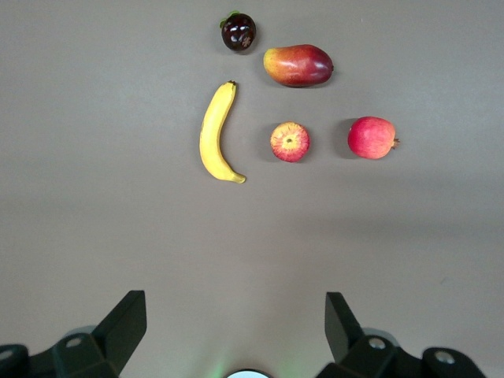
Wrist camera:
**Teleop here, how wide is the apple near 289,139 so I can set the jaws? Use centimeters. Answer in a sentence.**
Side to side, the width of the apple near 289,139 is about 7 centimeters.

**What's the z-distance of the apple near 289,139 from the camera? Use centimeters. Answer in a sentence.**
From where the picture was taken, the apple near 289,139 is about 53 centimeters away.

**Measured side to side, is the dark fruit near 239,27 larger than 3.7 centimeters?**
Yes

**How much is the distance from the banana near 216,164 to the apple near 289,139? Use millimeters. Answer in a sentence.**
Between the banana near 216,164 and the apple near 289,139, the distance is 148 millimeters.

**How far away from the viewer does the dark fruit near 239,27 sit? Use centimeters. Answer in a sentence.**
The dark fruit near 239,27 sits 51 centimeters from the camera.

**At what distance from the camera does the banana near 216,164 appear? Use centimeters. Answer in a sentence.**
Looking through the camera, the banana near 216,164 is about 58 centimeters away.

